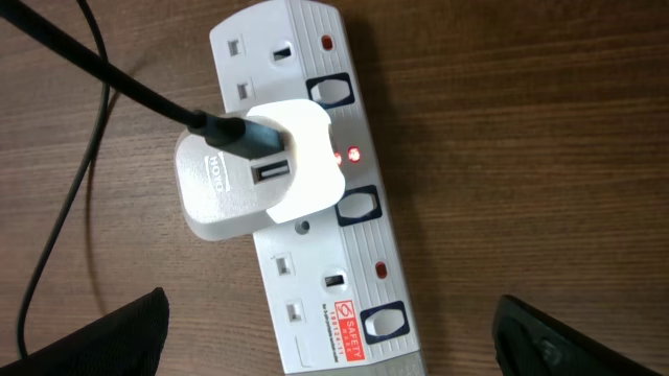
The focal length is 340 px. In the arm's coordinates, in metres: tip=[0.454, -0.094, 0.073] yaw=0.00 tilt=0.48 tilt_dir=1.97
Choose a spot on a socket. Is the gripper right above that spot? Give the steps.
Socket: at (335, 260)
Going straight down, the gripper lands at: (357, 265)
Offset right in the picture: about -0.010 m
Offset up in the picture: about 0.002 m
Picture right, in the arm's axes = (cos(yaw), sin(yaw)) = (cos(0.00), sin(0.00)) = (1.000, 0.000)
Picture up, in the arm's axes = (-sin(yaw), cos(yaw)) = (0.000, 1.000)
Move = offset right * picture right + offset up * picture up = -0.010 * (1.000, 0.000) + 0.002 * (0.000, 1.000) = (-0.010, 0.002) m
Target = tip + move = (0.454, -0.094) + (-0.010, 0.002) = (0.444, -0.092) m
Length of the move = sqrt((-0.010)^2 + 0.002^2) = 0.010 m
Lined up (within 0.02 m)? 0.010 < 0.02, so yes
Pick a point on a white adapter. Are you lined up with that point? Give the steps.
White adapter: at (256, 166)
Going straight down, the gripper lands at: (357, 265)
Offset right in the picture: about -0.033 m
Offset up in the picture: about 0.042 m
Picture right, in the arm's axes = (cos(yaw), sin(yaw)) = (cos(0.00), sin(0.00)) = (1.000, 0.000)
Picture up, in the arm's axes = (-sin(yaw), cos(yaw)) = (0.000, 1.000)
Move = offset right * picture right + offset up * picture up = -0.033 * (1.000, 0.000) + 0.042 * (0.000, 1.000) = (-0.033, 0.042) m
Target = tip + move = (0.454, -0.094) + (-0.033, 0.042) = (0.421, -0.052) m
Length of the move = sqrt((-0.033)^2 + 0.042^2) = 0.053 m
Lined up (within 0.02 m)? 0.053 >= 0.02, so no
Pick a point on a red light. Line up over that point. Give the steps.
Red light: at (353, 157)
Going straight down, the gripper lands at: (357, 265)
Offset right in the picture: about -0.002 m
Offset up in the picture: about 0.049 m
Picture right, in the arm's axes = (cos(yaw), sin(yaw)) = (cos(0.00), sin(0.00)) = (1.000, 0.000)
Picture up, in the arm's axes = (-sin(yaw), cos(yaw)) = (0.000, 1.000)
Move = offset right * picture right + offset up * picture up = -0.002 * (1.000, 0.000) + 0.049 * (0.000, 1.000) = (-0.002, 0.049) m
Target = tip + move = (0.454, -0.094) + (-0.002, 0.049) = (0.452, -0.045) m
Length of the move = sqrt((-0.002)^2 + 0.049^2) = 0.049 m
Lined up already (within 0.02 m)? 0.049 >= 0.02, so no
